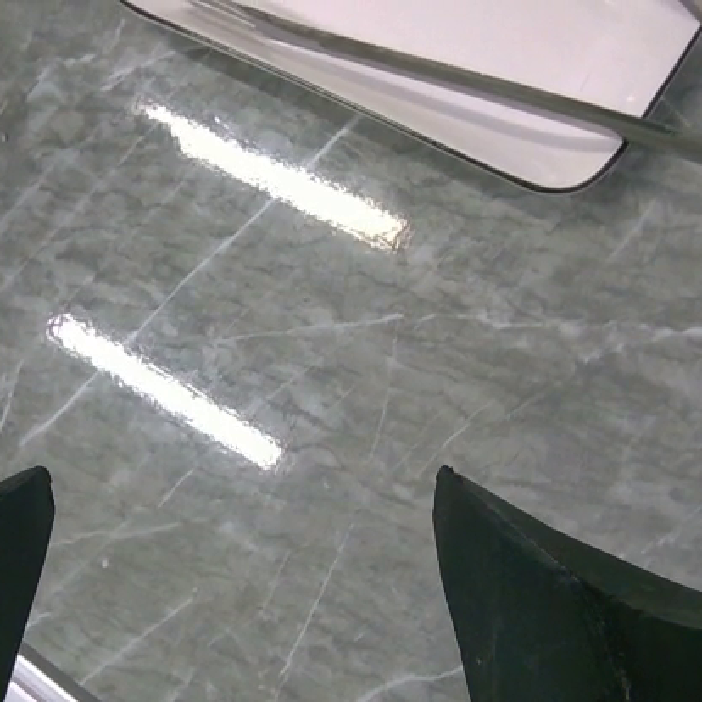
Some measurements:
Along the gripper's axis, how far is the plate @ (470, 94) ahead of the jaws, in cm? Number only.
17.7
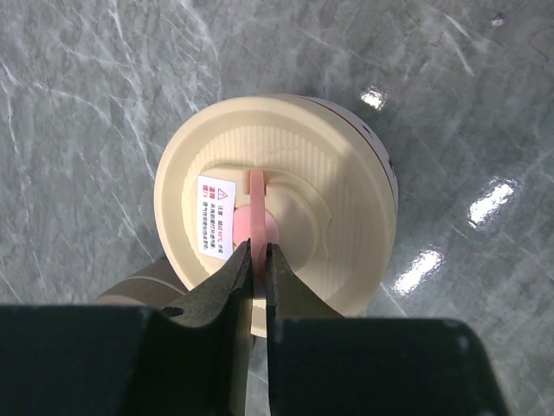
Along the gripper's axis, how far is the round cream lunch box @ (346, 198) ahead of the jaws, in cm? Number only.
1.1
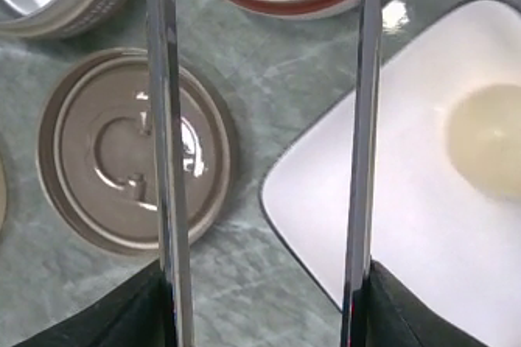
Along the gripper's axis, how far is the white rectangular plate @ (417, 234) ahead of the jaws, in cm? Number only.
10.4
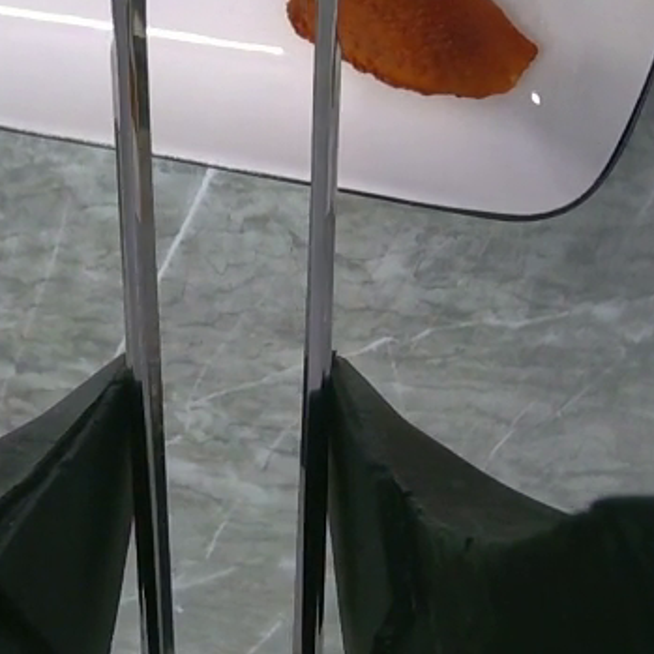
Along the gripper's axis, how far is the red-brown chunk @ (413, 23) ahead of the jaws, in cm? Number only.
8.9
